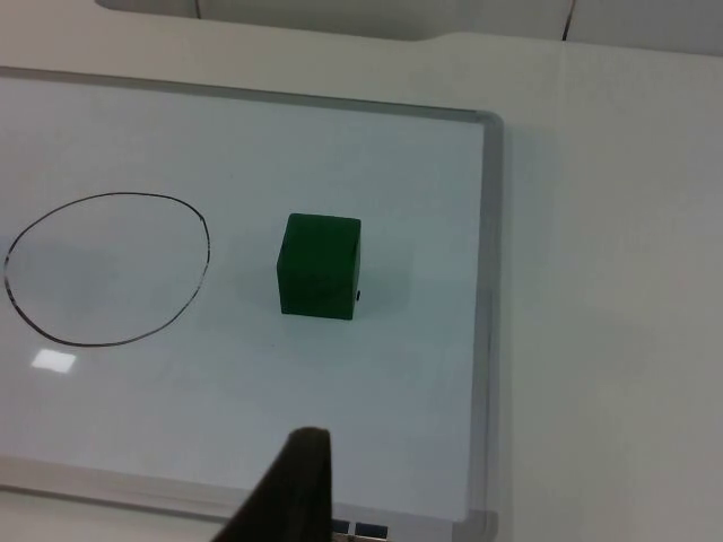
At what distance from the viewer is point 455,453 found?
15.89 inches

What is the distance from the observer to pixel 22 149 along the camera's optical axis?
0.583 metres

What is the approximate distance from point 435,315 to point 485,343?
1.52 inches

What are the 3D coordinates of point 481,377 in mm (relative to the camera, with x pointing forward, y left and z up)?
(439, -77, -56)

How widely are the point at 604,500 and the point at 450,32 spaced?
515 mm

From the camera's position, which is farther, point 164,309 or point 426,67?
point 426,67

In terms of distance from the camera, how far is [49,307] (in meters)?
0.473

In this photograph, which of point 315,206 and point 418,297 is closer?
point 418,297

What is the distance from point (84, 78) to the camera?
0.650 metres

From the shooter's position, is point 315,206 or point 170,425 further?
point 315,206

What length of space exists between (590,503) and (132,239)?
1.179 ft

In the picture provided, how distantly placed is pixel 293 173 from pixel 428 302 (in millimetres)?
170

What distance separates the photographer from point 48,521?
381 millimetres

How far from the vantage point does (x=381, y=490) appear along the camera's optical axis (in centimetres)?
38.8

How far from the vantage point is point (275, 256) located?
19.83 inches

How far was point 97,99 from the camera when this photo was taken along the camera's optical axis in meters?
0.628

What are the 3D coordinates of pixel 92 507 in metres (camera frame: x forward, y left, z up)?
(0.386, 0.149, -0.121)

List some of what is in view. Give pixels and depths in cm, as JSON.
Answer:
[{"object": "green cube", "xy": [320, 267], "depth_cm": 43.0}]
